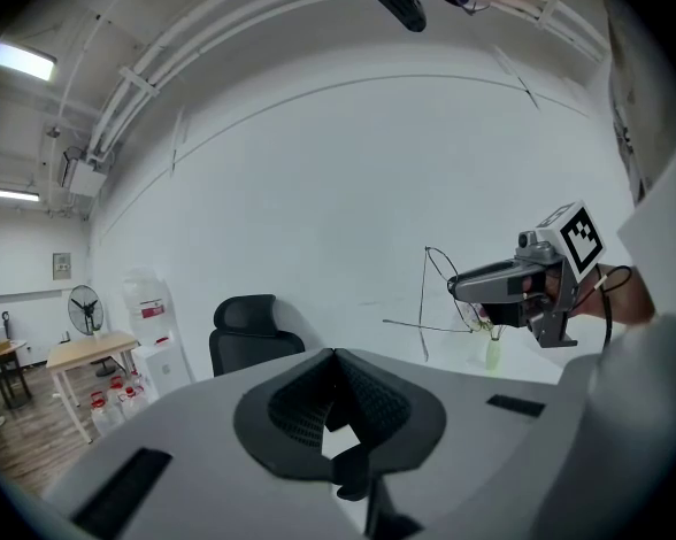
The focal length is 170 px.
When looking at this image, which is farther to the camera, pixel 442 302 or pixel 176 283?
pixel 176 283

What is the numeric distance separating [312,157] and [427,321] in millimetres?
836

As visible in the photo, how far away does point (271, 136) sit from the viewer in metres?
0.70

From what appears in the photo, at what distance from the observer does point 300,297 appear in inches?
28.35

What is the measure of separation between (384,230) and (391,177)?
21.8 cm

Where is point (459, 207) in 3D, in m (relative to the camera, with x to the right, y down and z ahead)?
(0.476, -0.243, 0.576)

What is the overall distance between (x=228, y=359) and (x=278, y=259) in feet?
1.73

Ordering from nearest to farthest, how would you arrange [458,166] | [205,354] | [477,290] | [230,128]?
1. [477,290]
2. [458,166]
3. [230,128]
4. [205,354]

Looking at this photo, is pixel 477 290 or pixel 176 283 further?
pixel 176 283

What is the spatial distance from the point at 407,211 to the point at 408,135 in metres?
0.35

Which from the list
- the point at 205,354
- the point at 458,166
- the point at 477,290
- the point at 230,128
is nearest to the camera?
the point at 477,290

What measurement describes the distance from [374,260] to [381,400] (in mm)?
610

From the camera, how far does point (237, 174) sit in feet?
2.45

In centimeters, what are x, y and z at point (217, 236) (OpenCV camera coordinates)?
(-62.9, -17.5, 78.8)

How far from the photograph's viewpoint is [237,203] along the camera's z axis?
0.75 meters

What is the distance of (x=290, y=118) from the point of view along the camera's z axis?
0.68 metres

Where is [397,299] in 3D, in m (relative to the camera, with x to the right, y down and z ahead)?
(0.229, 0.114, 0.648)

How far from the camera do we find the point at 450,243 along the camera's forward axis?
1.950 feet

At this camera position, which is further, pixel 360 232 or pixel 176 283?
pixel 176 283

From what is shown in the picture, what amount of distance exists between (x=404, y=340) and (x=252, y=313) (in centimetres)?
63.0

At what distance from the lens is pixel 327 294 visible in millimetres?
698

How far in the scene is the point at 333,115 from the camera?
63.6 cm

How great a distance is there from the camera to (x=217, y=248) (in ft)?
2.60
